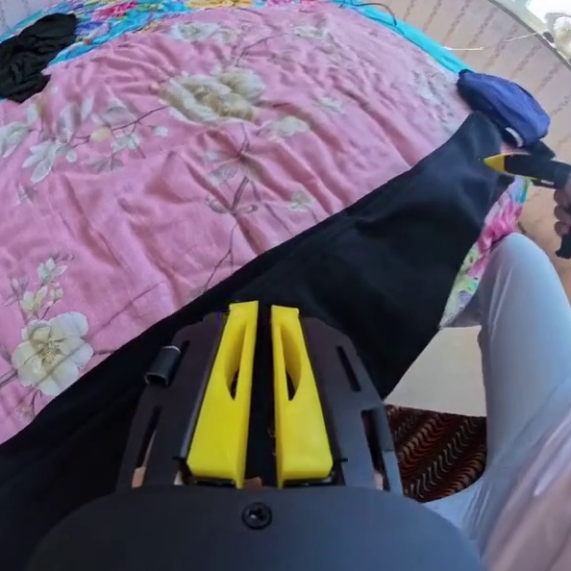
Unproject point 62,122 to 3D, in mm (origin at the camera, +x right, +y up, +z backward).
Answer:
(-345, 268, -292)

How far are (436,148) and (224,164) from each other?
35.5 cm

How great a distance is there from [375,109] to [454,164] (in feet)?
0.521

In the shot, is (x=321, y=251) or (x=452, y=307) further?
(x=452, y=307)

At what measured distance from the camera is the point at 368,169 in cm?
33.9

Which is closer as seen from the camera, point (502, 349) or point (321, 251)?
point (321, 251)

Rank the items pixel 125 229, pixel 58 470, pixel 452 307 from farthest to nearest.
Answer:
pixel 452 307, pixel 125 229, pixel 58 470

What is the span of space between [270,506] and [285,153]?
34.8 cm

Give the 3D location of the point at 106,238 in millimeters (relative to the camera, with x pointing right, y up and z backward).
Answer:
(-189, 52, -246)

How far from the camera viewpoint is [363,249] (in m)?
0.289

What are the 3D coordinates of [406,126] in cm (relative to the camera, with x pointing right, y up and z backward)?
(20.6, 26.9, -39.2)

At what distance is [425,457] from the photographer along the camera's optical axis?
0.395m

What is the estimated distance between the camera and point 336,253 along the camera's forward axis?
0.280 meters

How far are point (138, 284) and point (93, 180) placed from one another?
167 millimetres

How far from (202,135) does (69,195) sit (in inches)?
7.38

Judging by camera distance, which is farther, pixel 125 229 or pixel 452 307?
pixel 452 307

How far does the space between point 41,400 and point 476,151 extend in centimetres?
74.4

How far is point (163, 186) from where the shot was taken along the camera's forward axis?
284mm

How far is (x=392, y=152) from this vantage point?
0.360 meters

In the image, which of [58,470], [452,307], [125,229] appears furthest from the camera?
[452,307]

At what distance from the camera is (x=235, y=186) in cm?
29.7

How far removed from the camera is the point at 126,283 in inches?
9.25

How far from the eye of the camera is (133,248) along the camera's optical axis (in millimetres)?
249
